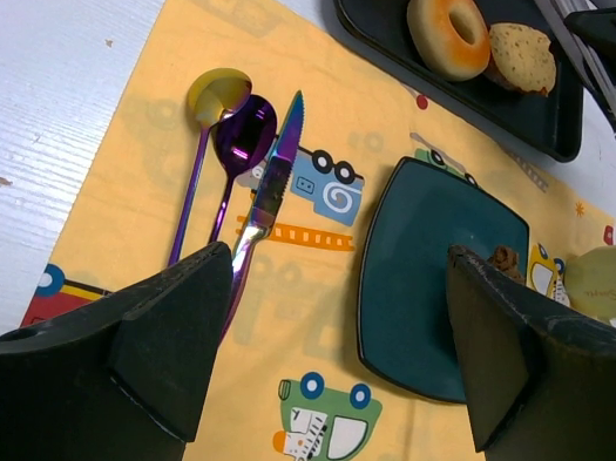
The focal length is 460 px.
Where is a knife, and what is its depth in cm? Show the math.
Location: (270, 192)
Edges: (248, 210), (275, 220)
Size in the image = sqrt((275 - 248)^2 + (220 - 210)^2) = 29 px
Actual size ≈ 2.0 cm
Distance = focal length * actual size / size in the image = 460 * 2.0 / 29 = 31.7 cm
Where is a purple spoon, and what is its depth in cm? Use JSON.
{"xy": [243, 139], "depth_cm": 31.0}
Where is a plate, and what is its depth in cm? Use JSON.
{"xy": [428, 210], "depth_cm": 38.9}
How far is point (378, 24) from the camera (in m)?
0.417
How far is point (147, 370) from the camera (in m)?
0.088
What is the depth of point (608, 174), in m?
0.605
